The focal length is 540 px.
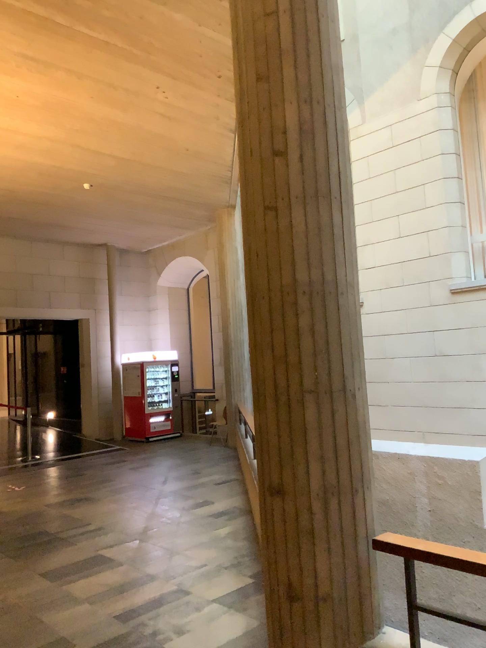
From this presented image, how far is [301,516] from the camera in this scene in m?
2.30

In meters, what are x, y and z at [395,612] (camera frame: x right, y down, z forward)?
(0.67, 1.29, 2.36)

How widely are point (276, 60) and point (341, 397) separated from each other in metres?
1.55

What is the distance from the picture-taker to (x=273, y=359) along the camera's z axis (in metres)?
2.40

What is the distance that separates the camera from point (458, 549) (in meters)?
2.04

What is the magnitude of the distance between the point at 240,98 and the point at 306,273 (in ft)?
2.95

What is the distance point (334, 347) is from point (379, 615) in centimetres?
121

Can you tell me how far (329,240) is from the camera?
7.86 feet

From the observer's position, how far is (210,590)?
13.0 ft

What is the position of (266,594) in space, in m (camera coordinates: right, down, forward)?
(0.11, 1.23, 2.38)

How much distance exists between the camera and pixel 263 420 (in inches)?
95.7

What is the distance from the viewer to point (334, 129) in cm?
247

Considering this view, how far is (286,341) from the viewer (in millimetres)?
2355

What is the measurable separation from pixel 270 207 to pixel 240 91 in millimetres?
586

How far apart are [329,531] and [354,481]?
9.3 inches

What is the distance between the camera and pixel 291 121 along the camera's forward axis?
2.41 metres

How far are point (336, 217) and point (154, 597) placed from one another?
10.1ft

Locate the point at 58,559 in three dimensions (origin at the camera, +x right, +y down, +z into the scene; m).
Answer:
(-1.60, 2.11, 4.68)
